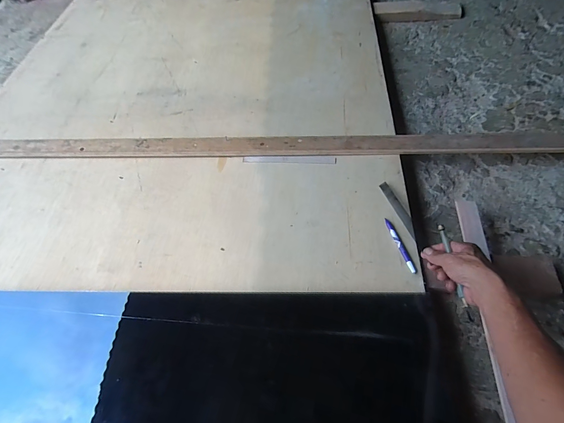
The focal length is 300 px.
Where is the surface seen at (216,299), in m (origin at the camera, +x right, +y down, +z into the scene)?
(-0.119, 0.162, 0.551)

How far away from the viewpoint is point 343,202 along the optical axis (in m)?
0.678

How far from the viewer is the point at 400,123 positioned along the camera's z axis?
2.728 ft

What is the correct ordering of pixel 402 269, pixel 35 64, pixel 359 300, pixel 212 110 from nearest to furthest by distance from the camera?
pixel 359 300 < pixel 402 269 < pixel 212 110 < pixel 35 64

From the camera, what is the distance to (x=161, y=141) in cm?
82.4

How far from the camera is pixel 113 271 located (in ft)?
2.115

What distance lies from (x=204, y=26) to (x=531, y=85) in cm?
109.7

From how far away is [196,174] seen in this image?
0.763 m

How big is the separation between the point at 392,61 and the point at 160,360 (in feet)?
3.497

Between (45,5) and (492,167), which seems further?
(45,5)

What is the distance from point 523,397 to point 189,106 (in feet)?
3.105

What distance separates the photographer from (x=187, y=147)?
80.2 cm

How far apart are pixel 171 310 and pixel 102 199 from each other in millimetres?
377

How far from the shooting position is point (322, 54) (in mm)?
988

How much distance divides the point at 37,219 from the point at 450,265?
0.877m

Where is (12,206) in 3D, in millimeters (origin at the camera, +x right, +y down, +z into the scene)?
(-652, -9, 766)

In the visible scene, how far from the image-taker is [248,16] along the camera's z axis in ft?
3.853

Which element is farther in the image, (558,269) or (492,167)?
(492,167)

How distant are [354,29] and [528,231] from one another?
2.708 feet

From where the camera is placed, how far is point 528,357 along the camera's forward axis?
1.015 ft

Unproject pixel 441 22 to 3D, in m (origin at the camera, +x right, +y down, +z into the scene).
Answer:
(0.573, -0.672, 1.106)

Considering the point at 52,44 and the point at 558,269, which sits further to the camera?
the point at 52,44

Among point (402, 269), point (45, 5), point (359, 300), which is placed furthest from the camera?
point (45, 5)
